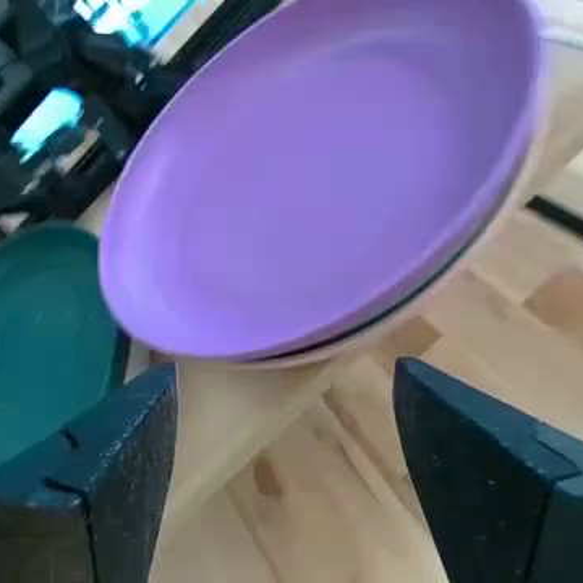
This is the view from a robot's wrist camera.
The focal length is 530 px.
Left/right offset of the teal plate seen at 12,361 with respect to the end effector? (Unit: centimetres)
13.7 centimetres left.
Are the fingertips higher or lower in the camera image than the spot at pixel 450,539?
Higher.
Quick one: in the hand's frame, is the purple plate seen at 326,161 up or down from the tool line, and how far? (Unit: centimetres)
2.7 centimetres up.
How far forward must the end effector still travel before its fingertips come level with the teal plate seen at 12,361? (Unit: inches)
6.5 inches.
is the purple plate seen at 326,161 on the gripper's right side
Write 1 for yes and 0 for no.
1
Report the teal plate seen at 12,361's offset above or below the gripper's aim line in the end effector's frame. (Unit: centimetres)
8.4 centimetres down.
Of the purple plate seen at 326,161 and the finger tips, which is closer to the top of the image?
The purple plate seen at 326,161.
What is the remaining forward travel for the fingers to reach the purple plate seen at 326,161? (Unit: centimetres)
14.8 centimetres.
